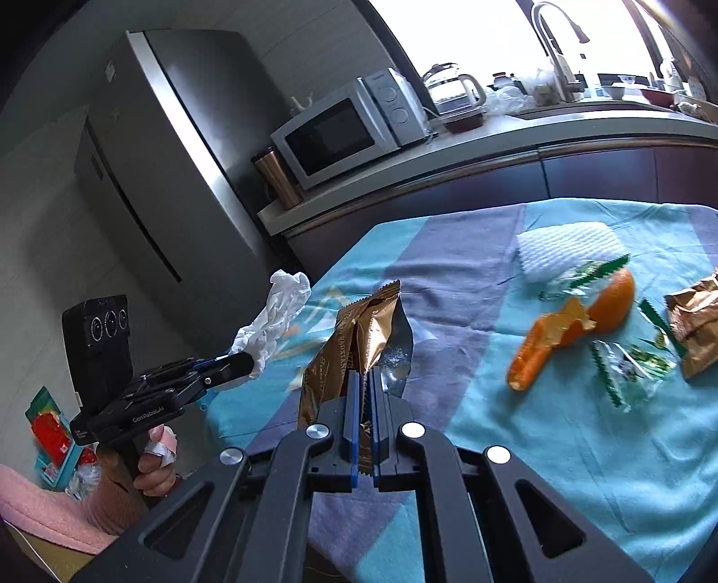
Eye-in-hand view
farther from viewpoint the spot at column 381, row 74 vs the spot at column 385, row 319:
the spot at column 381, row 74
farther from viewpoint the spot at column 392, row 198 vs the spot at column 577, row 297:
the spot at column 392, row 198
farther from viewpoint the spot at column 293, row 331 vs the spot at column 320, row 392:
the spot at column 293, row 331
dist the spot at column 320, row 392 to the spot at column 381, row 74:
80 cm
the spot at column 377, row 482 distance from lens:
7 cm
